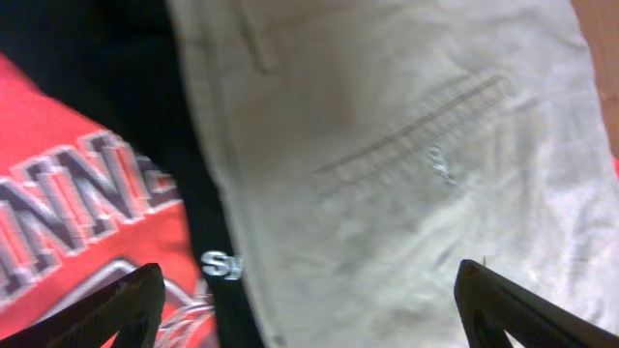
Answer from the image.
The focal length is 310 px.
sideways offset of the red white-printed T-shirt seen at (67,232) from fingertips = Left 10.5 centimeters.
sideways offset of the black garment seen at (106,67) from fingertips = Left 8.3 centimeters.
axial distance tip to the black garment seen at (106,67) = 6.4 centimeters.
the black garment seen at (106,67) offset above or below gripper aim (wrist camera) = Up 5.7 centimeters.
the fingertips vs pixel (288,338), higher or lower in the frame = Higher.
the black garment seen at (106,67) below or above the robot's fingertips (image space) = Above.
